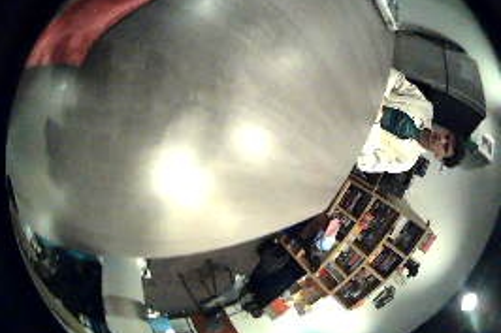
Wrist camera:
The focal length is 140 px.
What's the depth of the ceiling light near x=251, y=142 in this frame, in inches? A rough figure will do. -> 7
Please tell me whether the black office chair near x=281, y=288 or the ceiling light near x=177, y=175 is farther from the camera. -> black office chair
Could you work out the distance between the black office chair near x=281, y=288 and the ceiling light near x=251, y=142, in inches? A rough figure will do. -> 104
